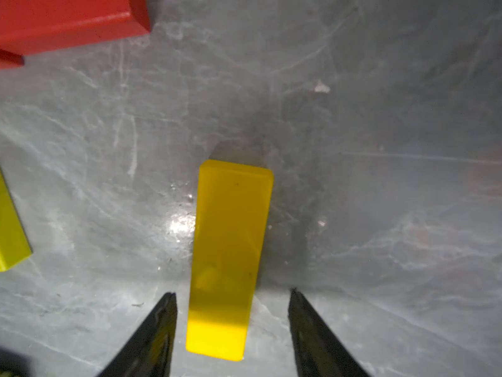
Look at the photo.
Q1. Estimate how much forward motion is left before the fingertips draw even with the outer red block at (21, 26). Give it in millimeters.
A1. 29

Q2. does the gripper need to shift left to line up with the outer red block at (21, 26)
A2. yes

Q3. Relative move from jaws to the yellow block at (234, 186) (millimeters)?
A3. 3 right, then 51 up, then 11 forward

